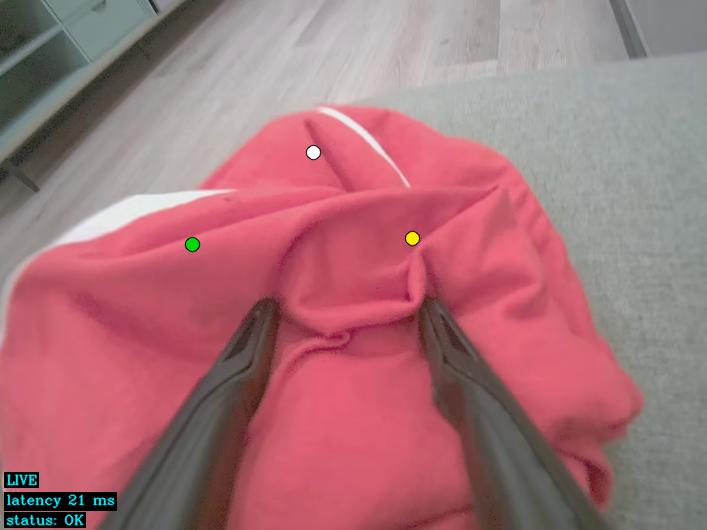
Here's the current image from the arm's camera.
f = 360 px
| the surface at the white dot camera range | 5 in. |
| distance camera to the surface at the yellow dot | 4 in. |
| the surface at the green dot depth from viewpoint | 4 in. |
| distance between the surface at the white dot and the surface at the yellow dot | 2 in. |
